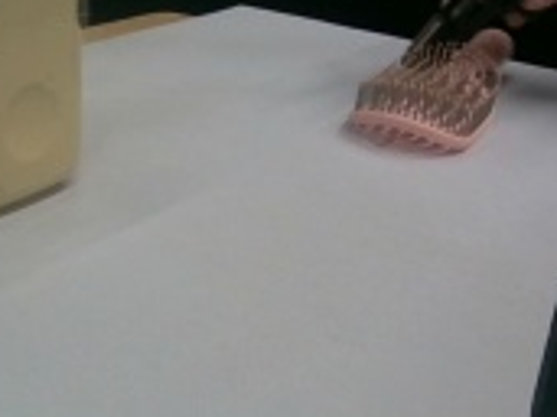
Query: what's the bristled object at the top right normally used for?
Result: It's normally used for brushing or detangling hair.
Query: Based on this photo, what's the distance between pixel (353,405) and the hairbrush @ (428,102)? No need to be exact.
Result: 255 mm
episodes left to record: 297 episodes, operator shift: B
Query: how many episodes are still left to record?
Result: 297 episodes
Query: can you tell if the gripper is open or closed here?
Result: Not clearly, there's a dark tool at the top right but its jaws can't be made out well enough to say.
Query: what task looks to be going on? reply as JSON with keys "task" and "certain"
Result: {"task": "handling a pink brush on a white surface", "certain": false}
